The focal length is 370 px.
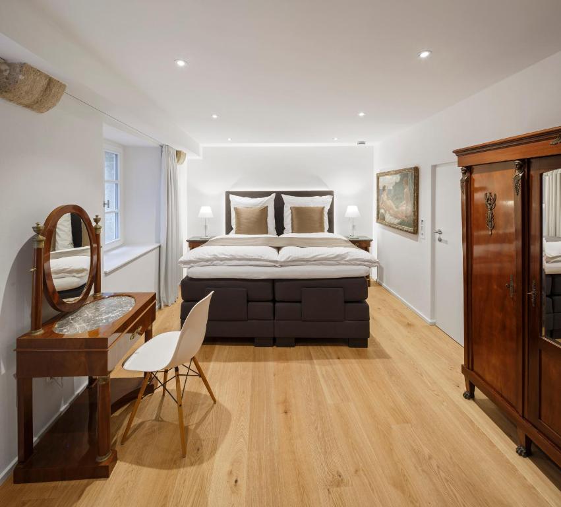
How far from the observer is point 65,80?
2086 millimetres

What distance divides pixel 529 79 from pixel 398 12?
1331 millimetres

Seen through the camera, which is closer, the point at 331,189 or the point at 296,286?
the point at 296,286

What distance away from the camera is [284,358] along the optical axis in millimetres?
3209

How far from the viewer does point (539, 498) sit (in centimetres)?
165

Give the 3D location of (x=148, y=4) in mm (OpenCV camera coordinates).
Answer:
(-610, -1149, 1693)

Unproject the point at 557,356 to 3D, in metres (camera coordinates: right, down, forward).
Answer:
(1.29, 0.48, 1.71)

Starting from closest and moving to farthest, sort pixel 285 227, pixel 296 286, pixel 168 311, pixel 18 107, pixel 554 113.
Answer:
pixel 18 107 → pixel 554 113 → pixel 296 286 → pixel 168 311 → pixel 285 227

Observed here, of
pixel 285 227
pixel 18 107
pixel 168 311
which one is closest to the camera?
pixel 18 107

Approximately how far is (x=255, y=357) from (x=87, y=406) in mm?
1352

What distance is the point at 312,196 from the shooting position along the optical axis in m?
6.00

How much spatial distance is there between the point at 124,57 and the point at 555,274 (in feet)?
8.86

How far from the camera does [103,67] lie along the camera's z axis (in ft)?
7.91

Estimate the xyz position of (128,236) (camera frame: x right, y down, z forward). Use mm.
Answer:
(-1953, -217, 4711)

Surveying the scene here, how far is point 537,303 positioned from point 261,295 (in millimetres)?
2171

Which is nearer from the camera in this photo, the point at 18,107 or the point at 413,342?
the point at 18,107

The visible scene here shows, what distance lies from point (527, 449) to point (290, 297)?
6.61ft

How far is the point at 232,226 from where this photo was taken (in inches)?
232

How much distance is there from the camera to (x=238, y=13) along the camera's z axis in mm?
1773

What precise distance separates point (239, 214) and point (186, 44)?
354 centimetres

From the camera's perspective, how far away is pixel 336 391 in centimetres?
263

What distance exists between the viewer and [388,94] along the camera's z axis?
314cm
